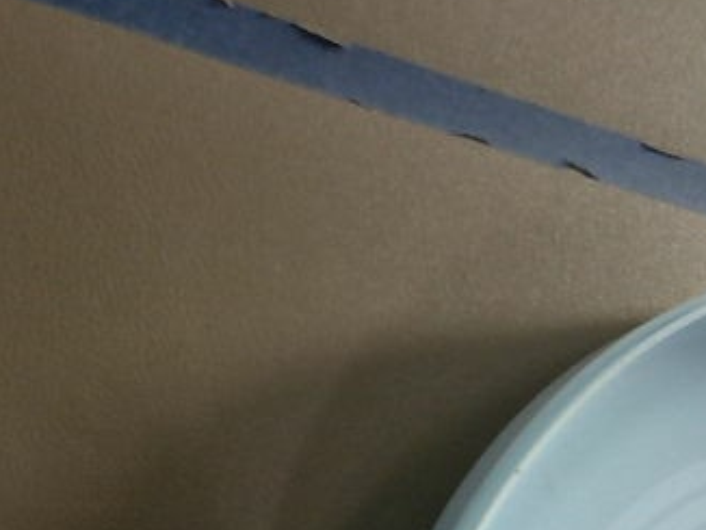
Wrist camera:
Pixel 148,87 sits 15.8 cm from the camera.
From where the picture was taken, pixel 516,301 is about 18.5 cm away.
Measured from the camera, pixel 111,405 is 15.6 cm away.
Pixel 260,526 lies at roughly 16.6 cm from the camera.
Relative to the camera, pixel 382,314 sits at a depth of 17.4 cm.
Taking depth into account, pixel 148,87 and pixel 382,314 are 5.3 cm apart.
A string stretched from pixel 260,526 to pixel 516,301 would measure 6.1 cm.
